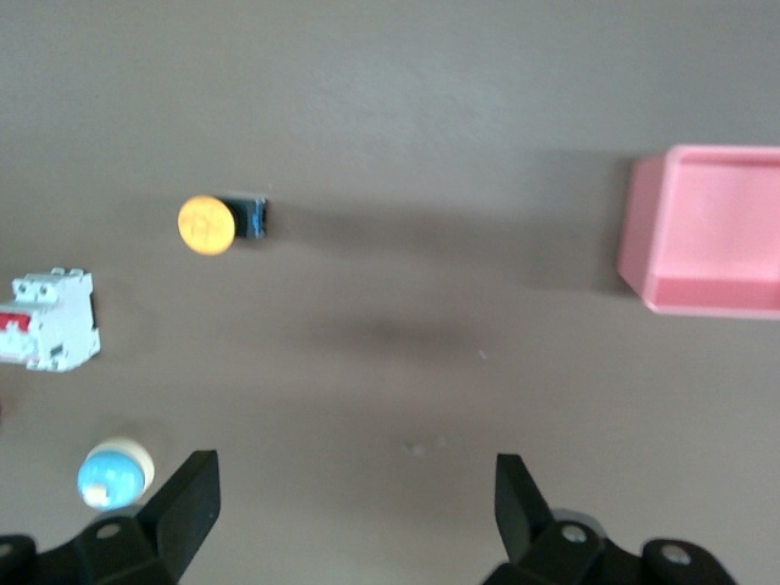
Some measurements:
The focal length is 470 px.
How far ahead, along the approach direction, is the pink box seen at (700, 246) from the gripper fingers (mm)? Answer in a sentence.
Projected onto the approach axis, the distance from the fingertips to the pink box seen at (700, 246) comes to 217 mm.

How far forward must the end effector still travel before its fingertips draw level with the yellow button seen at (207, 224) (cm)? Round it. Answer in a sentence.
Only counting the approach direction, the yellow button seen at (207, 224) is forward of the fingertip plane by 16 cm.

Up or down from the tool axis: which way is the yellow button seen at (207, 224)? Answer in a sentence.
In the end effector's frame, the vertical direction toward the yellow button seen at (207, 224) is up.

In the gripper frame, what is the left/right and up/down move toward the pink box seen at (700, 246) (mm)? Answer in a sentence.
The alignment correction needed for the pink box seen at (700, 246) in the gripper's own frame is 258 mm right and 73 mm up.

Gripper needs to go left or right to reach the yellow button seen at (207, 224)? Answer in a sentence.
To center on the yellow button seen at (207, 224), the arm must translate left.

